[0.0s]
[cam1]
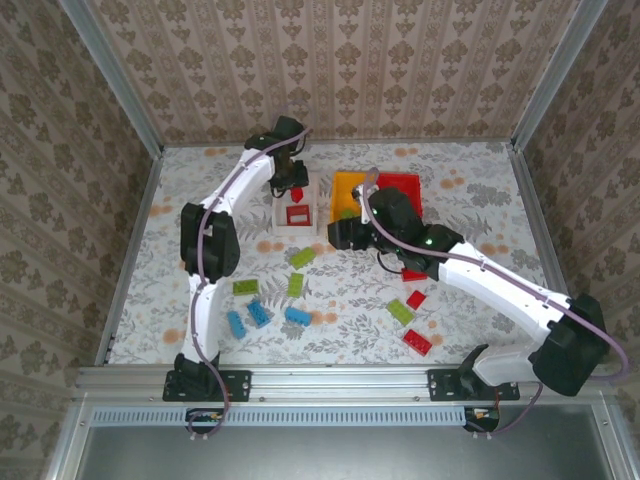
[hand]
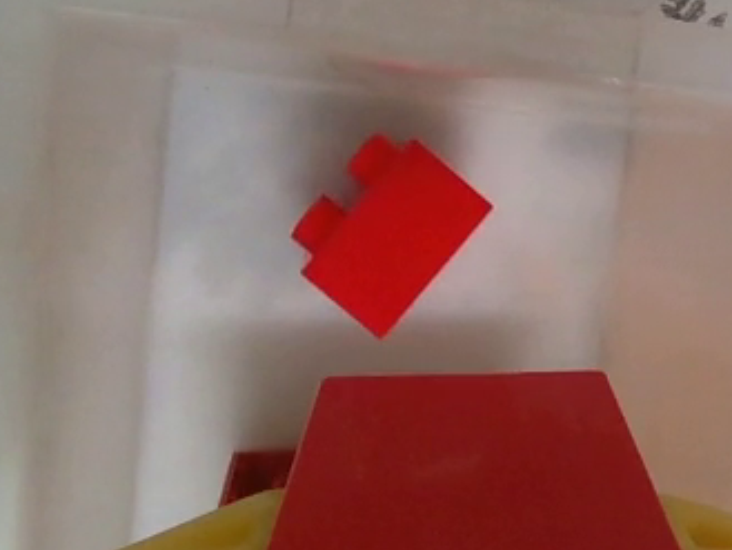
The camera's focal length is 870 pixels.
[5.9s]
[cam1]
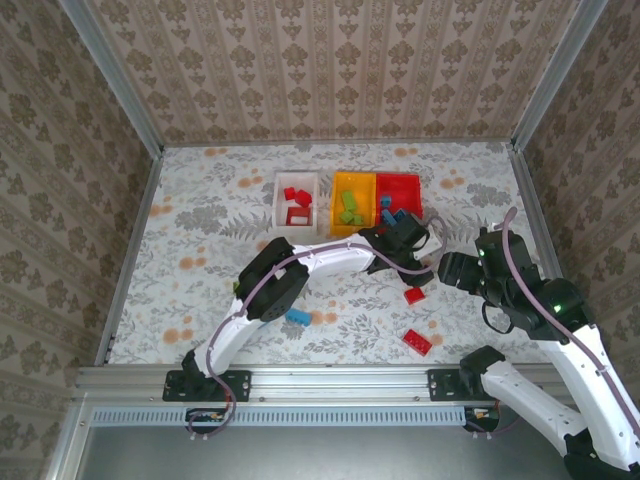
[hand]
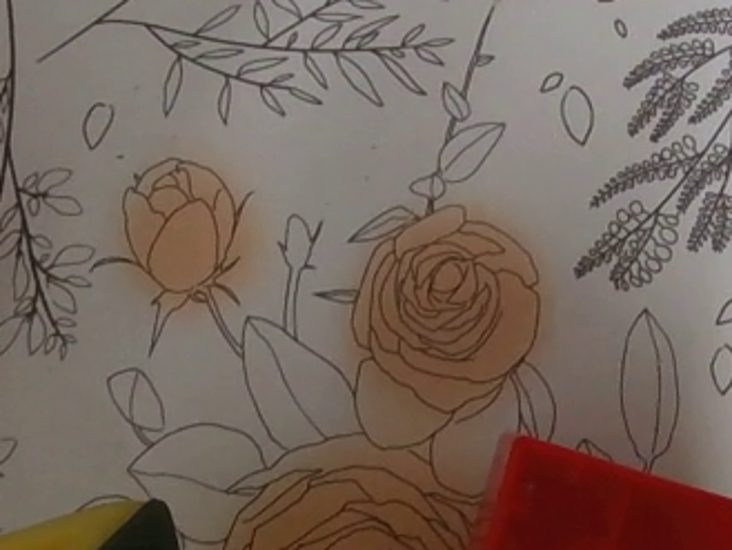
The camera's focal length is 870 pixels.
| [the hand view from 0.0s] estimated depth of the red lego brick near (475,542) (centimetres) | 7 |
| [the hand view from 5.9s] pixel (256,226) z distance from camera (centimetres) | 13 |
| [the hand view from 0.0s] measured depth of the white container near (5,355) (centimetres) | 11 |
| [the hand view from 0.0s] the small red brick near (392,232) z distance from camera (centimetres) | 15 |
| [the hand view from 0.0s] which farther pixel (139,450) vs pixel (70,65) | pixel (139,450) |
